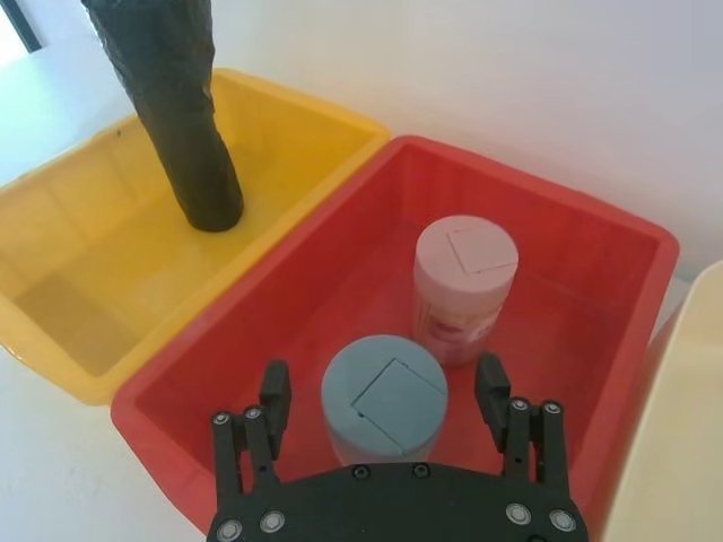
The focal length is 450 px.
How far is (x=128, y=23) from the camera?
23.6cm

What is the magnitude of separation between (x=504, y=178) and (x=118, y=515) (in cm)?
29.6

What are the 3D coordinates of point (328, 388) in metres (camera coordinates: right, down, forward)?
(-0.014, 0.048, 0.179)

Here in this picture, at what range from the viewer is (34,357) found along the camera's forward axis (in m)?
0.21

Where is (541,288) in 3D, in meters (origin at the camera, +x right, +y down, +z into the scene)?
(0.126, 0.012, 0.314)

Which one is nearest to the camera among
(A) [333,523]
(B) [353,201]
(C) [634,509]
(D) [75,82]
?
(A) [333,523]

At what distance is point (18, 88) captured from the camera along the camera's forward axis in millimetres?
543

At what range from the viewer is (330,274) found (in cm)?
30.1

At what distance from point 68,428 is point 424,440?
0.738 ft

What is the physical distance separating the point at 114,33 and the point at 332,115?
0.15 metres

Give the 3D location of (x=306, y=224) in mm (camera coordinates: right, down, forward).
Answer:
(-34, -28, 266)

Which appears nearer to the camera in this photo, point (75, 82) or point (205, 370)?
point (205, 370)

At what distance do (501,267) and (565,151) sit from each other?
0.506ft

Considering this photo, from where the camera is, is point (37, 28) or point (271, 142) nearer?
point (271, 142)

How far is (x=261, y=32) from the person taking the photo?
410mm

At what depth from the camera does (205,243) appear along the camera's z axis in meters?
0.36

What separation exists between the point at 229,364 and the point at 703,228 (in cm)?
32.1

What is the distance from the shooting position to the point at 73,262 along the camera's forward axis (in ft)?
1.15

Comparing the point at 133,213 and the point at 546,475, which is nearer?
the point at 546,475

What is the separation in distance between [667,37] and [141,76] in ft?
0.99

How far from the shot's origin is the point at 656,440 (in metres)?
0.24

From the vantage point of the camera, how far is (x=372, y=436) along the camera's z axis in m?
0.17

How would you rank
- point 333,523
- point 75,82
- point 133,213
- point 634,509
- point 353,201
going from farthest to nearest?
1. point 75,82
2. point 133,213
3. point 353,201
4. point 634,509
5. point 333,523
